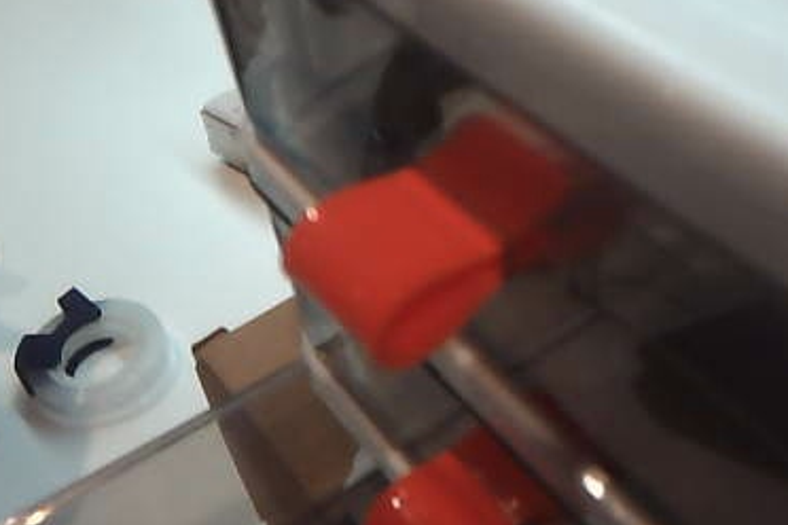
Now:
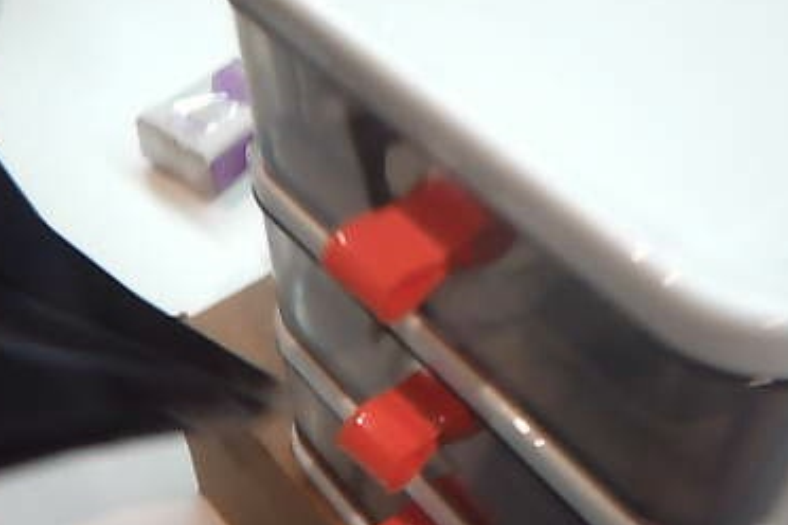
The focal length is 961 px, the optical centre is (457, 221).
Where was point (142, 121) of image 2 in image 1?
[207, 111]
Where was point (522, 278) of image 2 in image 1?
[641, 284]
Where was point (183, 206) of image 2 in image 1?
[256, 207]
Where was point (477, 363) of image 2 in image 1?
[574, 428]
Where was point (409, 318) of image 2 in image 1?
[455, 352]
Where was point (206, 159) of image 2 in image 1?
hidden
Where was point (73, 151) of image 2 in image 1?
[140, 152]
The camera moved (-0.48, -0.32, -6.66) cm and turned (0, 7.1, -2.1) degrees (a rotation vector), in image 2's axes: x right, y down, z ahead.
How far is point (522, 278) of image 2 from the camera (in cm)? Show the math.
In image 1: (641, 284)
Lens distortion: small
Without the rotation = (641, 284) rotated by (0, -7.1, 2.1) degrees = (517, 287)
Disparity in y = 287 - 278 = 9 px, too small to triangulate
Depth by eye ≈ 14.1 cm
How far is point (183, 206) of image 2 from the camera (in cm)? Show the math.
In image 1: (256, 207)
Lens distortion: small
Without the rotation = (256, 207) rotated by (0, -7.1, 2.1) degrees = (128, 197)
Disparity in x = 128 - 183 = -55 px
Pixels from centre = 128 - 457 = -329 px
Depth = (focal length * move right - pixels from centre * move ahead) / disparity = (961 * (-0.48) - (-329) * (-6.66)) / (-55) = (-461.28 - 2191.14) / (-55) = -2652.42 / (-55) = 48.2 cm
